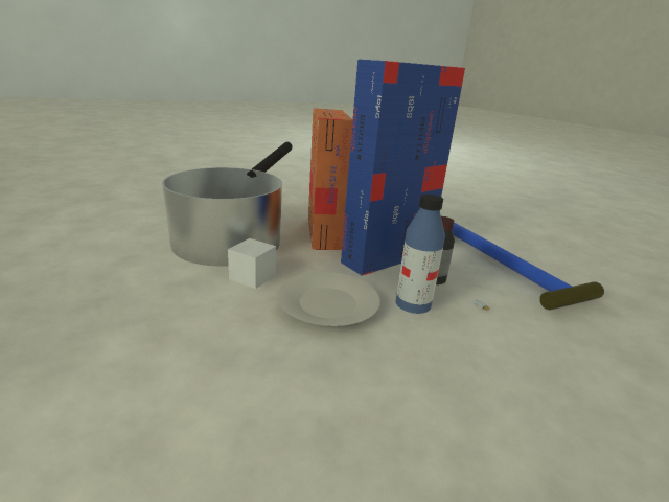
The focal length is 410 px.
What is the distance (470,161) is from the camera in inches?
63.28

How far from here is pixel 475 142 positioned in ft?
6.751

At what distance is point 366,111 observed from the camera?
0.581m

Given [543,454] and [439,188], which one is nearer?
[543,454]

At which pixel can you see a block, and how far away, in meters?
(252, 263), 0.593 meters

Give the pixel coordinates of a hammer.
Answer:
[533, 273]

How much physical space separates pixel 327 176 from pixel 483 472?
48.7 cm

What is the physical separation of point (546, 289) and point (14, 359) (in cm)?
72.8

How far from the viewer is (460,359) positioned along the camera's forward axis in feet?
1.613

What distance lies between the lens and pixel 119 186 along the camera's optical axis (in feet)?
3.311

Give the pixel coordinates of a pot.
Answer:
[223, 219]

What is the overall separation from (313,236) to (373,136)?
230mm

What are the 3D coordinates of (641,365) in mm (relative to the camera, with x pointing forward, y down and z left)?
(505, 142, -381)

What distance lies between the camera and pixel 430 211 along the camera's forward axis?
0.528m

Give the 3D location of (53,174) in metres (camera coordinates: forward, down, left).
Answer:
(1.067, -0.201, 0.736)

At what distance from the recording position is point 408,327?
544 millimetres

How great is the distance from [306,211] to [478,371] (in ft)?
1.858

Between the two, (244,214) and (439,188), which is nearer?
(244,214)

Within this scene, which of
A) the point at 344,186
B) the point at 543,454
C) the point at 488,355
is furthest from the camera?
the point at 344,186

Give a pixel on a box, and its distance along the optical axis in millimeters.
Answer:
(395, 155), 611 millimeters

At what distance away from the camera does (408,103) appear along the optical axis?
1.927 ft
